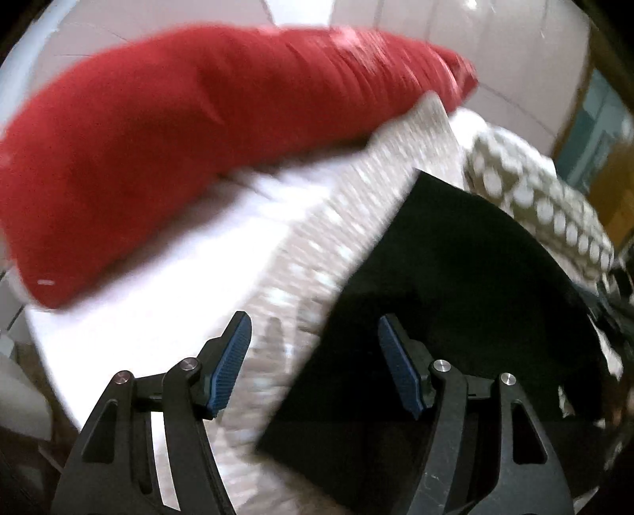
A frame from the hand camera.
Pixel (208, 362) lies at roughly 8 cm from the camera.
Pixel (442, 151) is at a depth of 41 cm.
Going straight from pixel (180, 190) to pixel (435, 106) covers 48 cm.
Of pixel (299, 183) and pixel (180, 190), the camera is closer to pixel (180, 190).
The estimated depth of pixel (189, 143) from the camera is 15 cm.
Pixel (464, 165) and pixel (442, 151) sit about 5 cm from each other.
